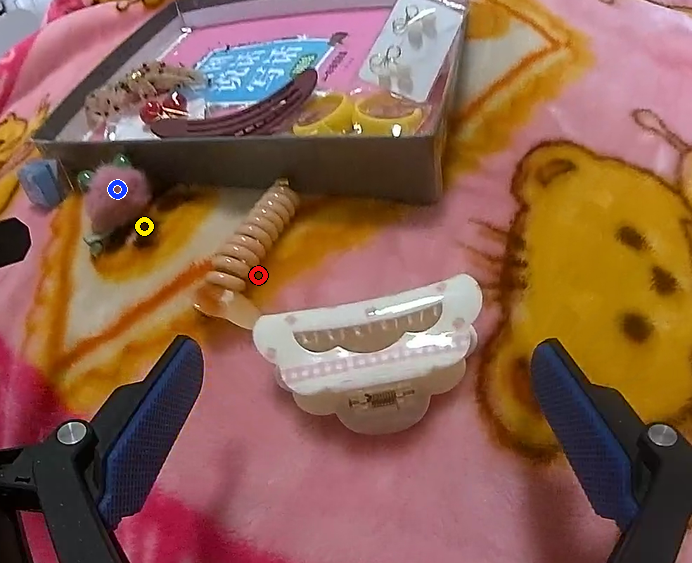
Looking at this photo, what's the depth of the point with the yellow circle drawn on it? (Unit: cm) 22.3
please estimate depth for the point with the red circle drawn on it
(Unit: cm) 19.1
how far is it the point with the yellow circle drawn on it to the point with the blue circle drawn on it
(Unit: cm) 2.6
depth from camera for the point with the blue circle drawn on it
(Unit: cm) 20.8
